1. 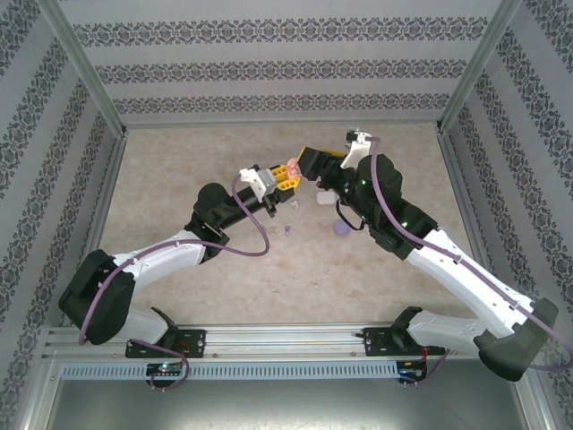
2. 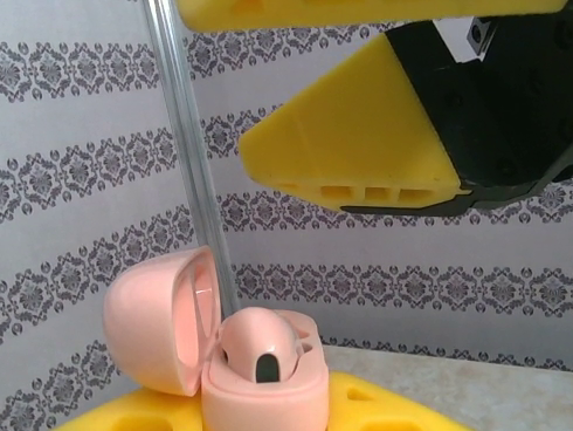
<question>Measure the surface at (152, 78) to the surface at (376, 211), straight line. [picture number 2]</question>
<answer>68.7 cm</answer>
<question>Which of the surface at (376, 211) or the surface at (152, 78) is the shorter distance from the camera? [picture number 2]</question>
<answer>The surface at (376, 211)</answer>
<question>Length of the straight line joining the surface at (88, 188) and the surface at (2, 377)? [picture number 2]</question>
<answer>26.3 cm</answer>
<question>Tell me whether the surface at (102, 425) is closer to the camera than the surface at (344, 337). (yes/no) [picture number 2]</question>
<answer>Yes</answer>
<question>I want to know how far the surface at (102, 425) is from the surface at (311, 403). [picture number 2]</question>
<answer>3.0 cm</answer>
